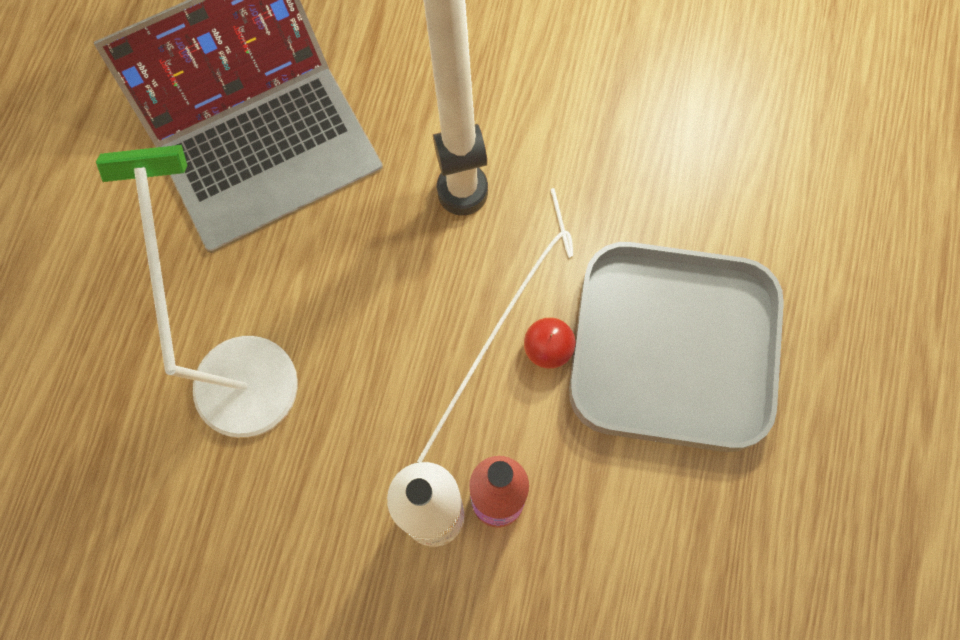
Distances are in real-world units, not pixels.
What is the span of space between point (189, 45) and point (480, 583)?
925 mm

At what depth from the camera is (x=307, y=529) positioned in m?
1.344

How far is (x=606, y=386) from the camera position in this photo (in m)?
1.398

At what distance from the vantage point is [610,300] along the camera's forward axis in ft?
4.715

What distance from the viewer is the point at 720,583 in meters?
1.317

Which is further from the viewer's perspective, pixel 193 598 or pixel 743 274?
pixel 743 274

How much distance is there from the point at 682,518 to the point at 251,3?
1.016 meters

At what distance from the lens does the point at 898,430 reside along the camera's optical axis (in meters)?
1.378

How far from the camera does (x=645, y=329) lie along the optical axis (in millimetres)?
1423

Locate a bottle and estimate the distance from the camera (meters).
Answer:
[426, 504], 1.063 meters

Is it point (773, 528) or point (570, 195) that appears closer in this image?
point (773, 528)

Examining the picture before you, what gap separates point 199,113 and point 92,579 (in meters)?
0.734

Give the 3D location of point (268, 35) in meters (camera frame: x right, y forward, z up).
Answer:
(-0.337, 1.479, 0.453)

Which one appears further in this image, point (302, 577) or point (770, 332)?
point (770, 332)

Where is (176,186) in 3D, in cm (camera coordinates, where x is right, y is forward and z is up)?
(-48.6, 149.0, 21.4)

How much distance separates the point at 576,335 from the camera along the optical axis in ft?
4.602

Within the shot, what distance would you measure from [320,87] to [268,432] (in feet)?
1.890

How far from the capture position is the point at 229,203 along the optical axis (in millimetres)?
1480
